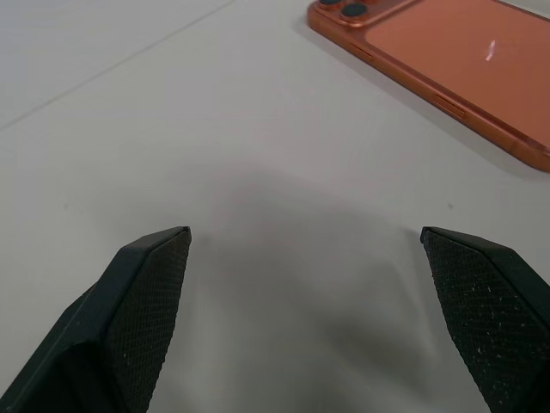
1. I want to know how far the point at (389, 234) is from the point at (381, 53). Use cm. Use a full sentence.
The 3D distance between the point at (389, 234) and the point at (381, 53) comes to 9.7 cm.
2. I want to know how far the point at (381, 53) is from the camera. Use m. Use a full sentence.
The point at (381, 53) is at a depth of 0.162 m.
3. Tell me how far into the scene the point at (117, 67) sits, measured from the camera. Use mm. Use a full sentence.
The camera is separated from the point at (117, 67) by 193 mm.
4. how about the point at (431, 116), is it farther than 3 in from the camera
yep
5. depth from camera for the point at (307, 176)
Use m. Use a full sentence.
The point at (307, 176) sits 0.131 m from the camera.
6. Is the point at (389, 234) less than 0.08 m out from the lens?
nope
